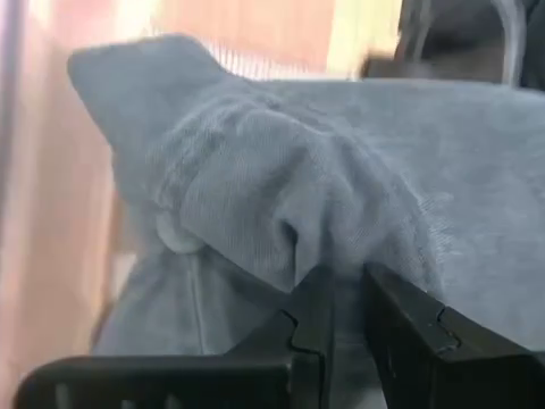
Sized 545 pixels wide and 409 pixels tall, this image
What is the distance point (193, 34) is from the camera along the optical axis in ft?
0.648

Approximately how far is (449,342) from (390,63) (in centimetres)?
21.2

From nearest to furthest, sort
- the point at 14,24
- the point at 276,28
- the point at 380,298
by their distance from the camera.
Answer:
1. the point at 380,298
2. the point at 14,24
3. the point at 276,28

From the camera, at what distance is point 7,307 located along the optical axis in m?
0.188

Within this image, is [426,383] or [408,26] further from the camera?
[408,26]

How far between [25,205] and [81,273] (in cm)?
4.1

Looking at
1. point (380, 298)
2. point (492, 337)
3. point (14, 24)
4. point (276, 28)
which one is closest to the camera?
point (492, 337)

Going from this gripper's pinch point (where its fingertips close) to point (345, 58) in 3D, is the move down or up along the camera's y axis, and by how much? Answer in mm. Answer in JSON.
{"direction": "up", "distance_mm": 110}

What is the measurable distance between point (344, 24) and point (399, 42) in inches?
1.58

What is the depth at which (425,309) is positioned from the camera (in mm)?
70

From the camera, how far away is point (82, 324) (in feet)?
0.649

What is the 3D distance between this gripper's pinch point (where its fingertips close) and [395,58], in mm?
179

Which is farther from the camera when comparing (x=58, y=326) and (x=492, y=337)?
(x=58, y=326)

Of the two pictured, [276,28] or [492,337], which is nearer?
[492,337]

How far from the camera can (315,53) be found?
217mm

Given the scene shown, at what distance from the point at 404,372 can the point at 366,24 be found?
214mm

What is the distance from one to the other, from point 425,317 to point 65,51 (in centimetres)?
19.5

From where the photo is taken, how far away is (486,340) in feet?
0.190

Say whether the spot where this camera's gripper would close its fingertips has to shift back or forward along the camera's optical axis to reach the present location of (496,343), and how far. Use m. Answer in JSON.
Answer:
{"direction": "back", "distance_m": 0.051}

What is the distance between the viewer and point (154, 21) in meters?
0.192

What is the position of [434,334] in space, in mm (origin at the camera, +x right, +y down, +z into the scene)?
(28, 23, 61)

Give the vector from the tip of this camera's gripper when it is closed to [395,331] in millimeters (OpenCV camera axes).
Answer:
(4, 7, -33)

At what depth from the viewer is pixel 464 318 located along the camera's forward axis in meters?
0.066

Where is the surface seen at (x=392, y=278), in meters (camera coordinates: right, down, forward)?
(0.030, 0.019, 0.089)

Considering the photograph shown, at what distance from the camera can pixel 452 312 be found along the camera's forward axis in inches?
2.70

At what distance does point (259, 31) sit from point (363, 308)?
0.549ft

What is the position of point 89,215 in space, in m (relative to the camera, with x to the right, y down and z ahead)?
(-0.091, 0.005, 0.193)
